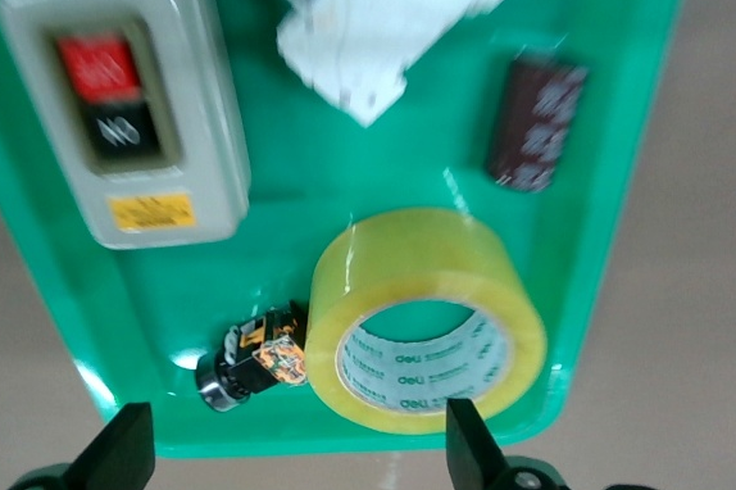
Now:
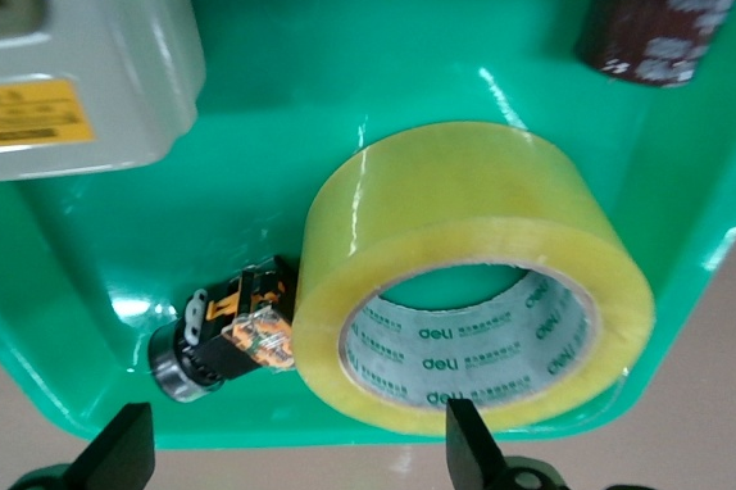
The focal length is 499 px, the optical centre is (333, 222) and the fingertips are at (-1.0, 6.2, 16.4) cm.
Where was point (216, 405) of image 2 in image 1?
[240, 421]
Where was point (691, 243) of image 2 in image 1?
[570, 295]
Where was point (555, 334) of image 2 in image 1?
[489, 354]
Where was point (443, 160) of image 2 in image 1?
[406, 231]
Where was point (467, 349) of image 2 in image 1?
[430, 369]
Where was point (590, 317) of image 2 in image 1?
[504, 337]
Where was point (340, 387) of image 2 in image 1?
[337, 393]
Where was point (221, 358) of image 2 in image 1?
[250, 376]
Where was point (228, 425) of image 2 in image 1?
[250, 436]
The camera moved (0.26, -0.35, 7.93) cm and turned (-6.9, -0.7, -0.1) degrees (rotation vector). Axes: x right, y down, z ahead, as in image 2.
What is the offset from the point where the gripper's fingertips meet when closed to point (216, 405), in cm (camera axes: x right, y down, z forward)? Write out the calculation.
Same point in image 1: (240, 421)
Lens distortion: small
Corrected for the turn = (240, 421) rotated by (6.9, 0.7, 0.1) degrees = (250, 354)
Disparity in y = 354 − 405 = -51 px
Pixels from centre = 354 − 222 = 132 px
Depth = (focal length × move down − pixels from centre × move ahead) ÷ disparity = (499 × (-0.35) − 132 × 7.93) ÷ (-51) = (-174.65 − 1046.76) ÷ (-51) = -1221.41 ÷ (-51) = 23.9 cm
Right of the camera ≈ -5.7 cm
Down from the camera ≈ 8.9 cm
Offset = (right, down, depth) − fingertips = (-5.7, 8.9, 23.9) − (-1.0, 6.2, 16.4) = (-4.7, 2.7, 7.5) cm
If I closed now, would that point be between the fingertips? no
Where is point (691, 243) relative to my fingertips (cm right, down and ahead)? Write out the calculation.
Same point in image 1: (570, 295)
Lens distortion: small
Corrected for the turn = (570, 295) rotated by (6.9, 0.7, 0.1) degrees = (575, 235)
Disparity in x = 575 − 691 = -116 px
Pixels from centre = 575 − 333 = 242 px
Depth = (focal length × move right − pixels from centre × move ahead) ÷ disparity = (499 × 0.26 − 242 × 7.93) ÷ (-116) = (129.74 − 1919.06) ÷ (-116) = -1789.32 ÷ (-116) = 15.4 cm
Right of the camera ≈ 11.2 cm
Down from the camera ≈ 0.6 cm
Offset = (right, down, depth) − fingertips = (11.2, 0.6, 15.4) − (-1.0, 6.2, 16.4) = (12.2, -5.6, -1.0) cm
If I closed now, would that point be between the fingertips? no
